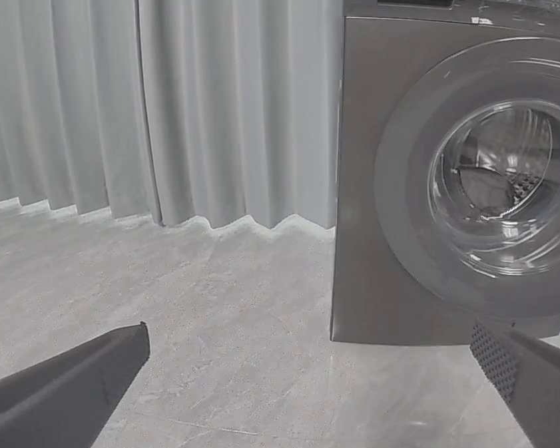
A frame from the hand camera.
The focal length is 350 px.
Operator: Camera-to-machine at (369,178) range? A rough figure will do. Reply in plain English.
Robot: 60 cm, roughly.
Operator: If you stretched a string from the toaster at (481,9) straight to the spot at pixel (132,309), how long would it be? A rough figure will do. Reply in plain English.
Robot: I don't see a toaster.
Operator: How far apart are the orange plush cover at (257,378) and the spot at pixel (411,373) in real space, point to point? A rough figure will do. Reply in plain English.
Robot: I can't spot any orange plush cover.
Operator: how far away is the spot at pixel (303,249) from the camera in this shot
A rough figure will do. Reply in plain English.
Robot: About 119 cm.
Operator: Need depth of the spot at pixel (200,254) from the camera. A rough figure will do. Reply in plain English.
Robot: The spot at pixel (200,254) sits about 118 cm away.
